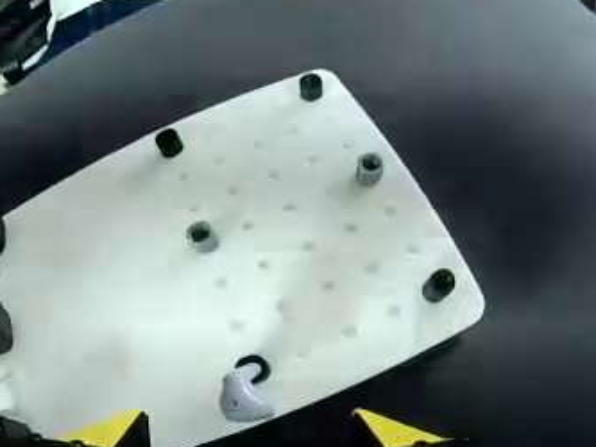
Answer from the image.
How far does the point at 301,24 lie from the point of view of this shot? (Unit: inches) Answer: about 9.8 inches
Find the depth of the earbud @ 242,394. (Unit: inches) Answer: about 4.1 inches
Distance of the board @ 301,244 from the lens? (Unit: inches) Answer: about 6.4 inches
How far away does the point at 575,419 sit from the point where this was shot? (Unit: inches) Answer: about 4.8 inches
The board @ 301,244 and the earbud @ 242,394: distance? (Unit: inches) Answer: about 2.9 inches
